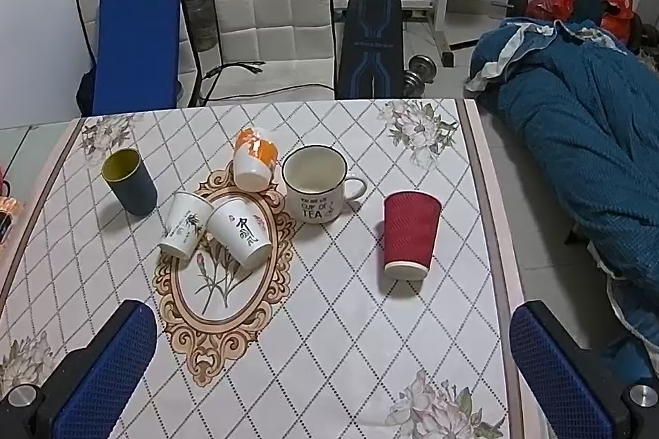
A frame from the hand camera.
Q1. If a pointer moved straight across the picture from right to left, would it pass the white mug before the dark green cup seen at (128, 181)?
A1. yes

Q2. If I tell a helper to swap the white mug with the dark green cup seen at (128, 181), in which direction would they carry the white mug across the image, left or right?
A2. left

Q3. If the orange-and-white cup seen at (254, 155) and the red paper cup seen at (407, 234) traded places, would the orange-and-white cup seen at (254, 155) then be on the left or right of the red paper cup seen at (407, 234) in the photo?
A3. right

